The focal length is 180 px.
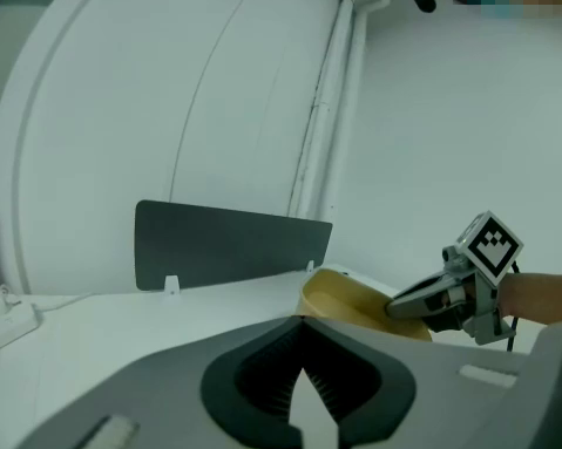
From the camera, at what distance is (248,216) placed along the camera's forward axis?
0.555m

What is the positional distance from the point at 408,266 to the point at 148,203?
1075 millimetres

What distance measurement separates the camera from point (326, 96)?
0.723 meters

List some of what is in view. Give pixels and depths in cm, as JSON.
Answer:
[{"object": "container", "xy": [342, 296], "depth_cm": 24.4}]

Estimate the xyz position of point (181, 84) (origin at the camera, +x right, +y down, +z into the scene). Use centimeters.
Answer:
(-31.2, -42.2, 43.0)

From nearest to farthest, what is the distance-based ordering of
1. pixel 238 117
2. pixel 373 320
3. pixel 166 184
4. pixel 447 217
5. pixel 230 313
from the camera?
pixel 373 320, pixel 230 313, pixel 166 184, pixel 238 117, pixel 447 217

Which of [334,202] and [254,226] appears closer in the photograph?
[254,226]

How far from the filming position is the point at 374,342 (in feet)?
0.189

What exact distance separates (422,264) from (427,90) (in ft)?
3.279

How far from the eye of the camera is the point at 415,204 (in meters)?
0.752

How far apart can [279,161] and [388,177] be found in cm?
59.9

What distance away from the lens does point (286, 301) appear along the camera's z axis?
539 millimetres

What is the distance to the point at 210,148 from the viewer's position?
21.68 inches

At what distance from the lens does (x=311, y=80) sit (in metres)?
0.742

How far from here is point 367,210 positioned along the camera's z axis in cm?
92.1

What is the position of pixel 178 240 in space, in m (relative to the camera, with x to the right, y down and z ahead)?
(-0.268, 0.042, 0.437)

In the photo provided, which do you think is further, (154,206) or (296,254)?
(296,254)

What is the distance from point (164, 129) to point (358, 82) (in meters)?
1.077
